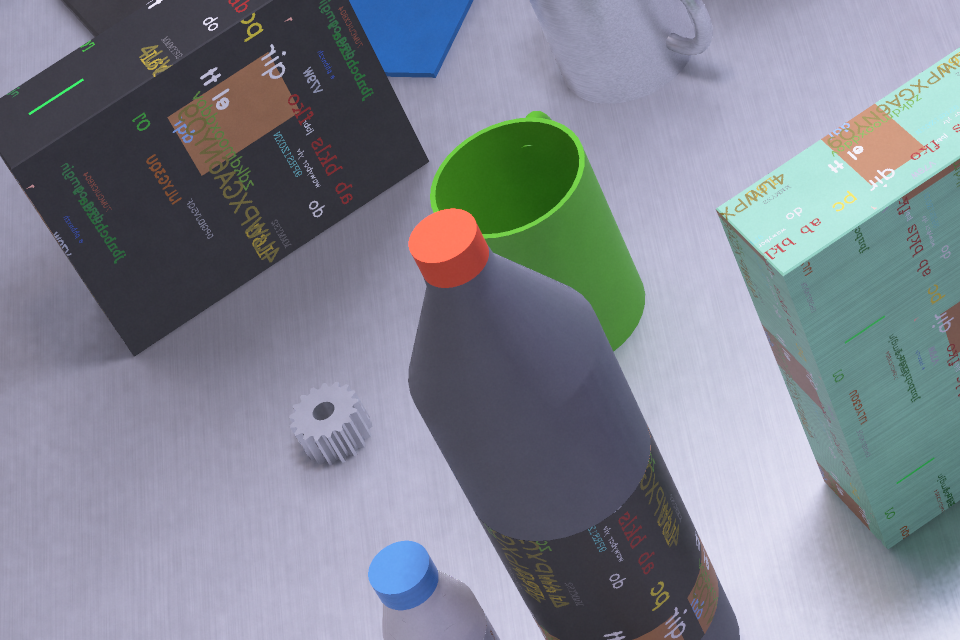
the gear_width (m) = 0.04
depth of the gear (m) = 1.49
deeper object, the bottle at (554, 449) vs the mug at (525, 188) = mug
